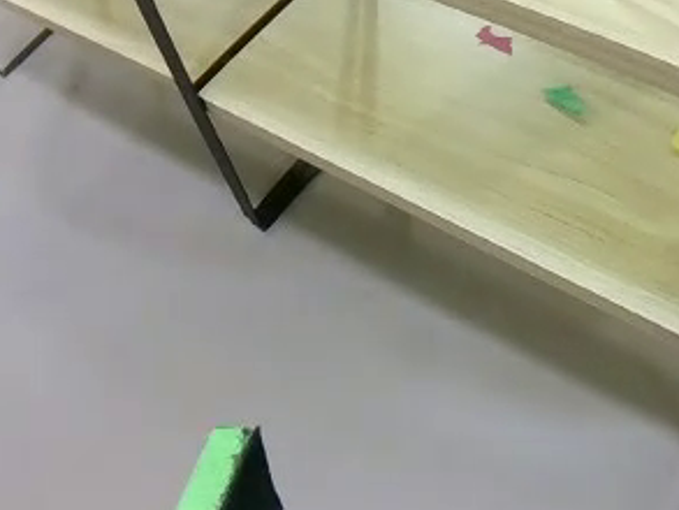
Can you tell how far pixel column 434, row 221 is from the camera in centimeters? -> 47.4 centimetres
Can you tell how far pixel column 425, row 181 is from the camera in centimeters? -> 48.1 centimetres
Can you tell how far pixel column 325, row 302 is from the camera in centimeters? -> 63.9 centimetres
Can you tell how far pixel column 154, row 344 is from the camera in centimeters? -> 65.2 centimetres
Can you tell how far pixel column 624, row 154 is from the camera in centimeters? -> 46.0 centimetres
